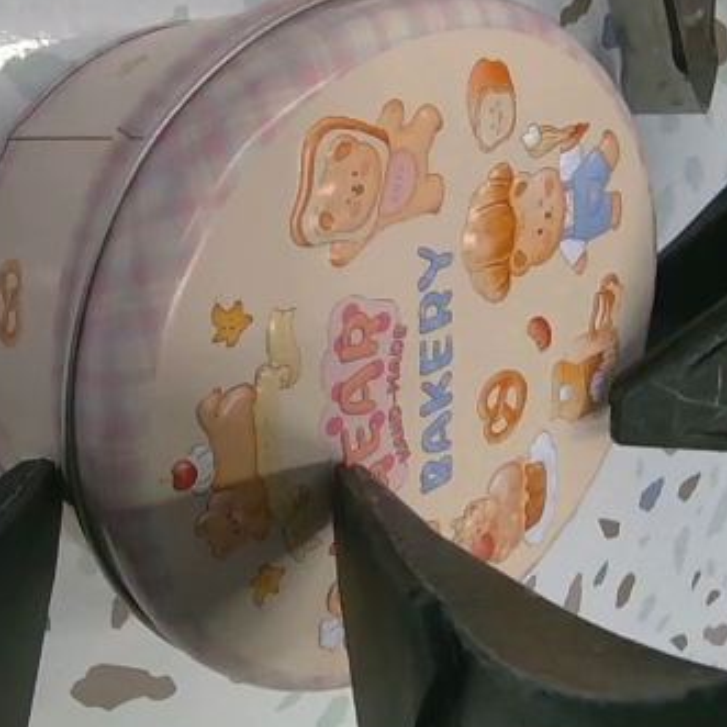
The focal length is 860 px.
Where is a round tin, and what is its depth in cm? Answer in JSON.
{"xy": [306, 231], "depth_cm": 12.9}
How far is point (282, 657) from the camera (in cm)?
15.3
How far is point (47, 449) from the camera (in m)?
0.143
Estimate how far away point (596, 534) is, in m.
0.341
